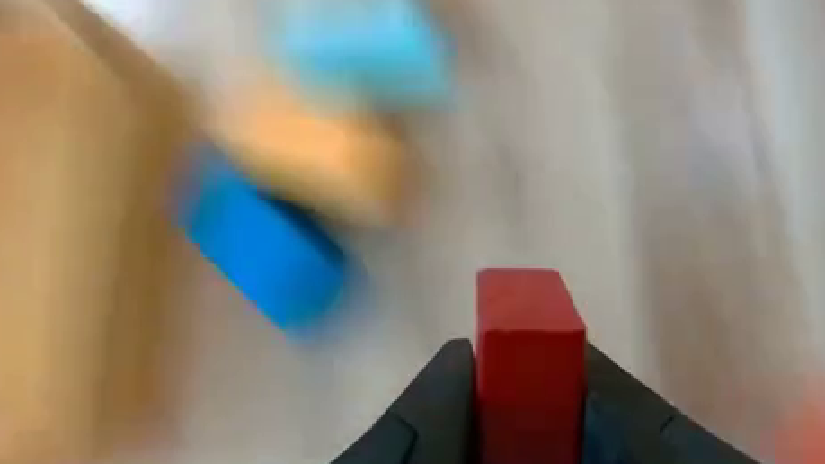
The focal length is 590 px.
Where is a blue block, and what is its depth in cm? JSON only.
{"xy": [256, 236], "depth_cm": 20.3}
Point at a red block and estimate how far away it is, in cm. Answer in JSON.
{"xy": [532, 330], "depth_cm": 7.6}
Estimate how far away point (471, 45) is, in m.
0.217
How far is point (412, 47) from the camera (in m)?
0.207
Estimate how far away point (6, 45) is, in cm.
24.4
